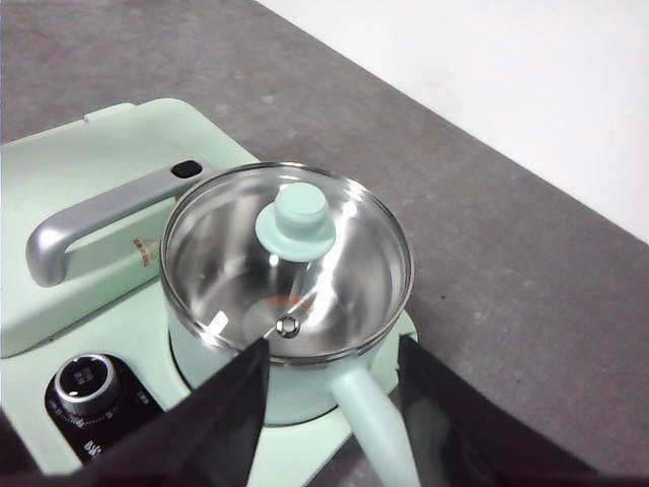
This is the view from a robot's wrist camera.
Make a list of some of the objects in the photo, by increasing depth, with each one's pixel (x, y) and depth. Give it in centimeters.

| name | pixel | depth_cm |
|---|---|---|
| glass pot lid | [226, 283] | 32.4 |
| mint green electric cooker | [144, 235] | 33.7 |

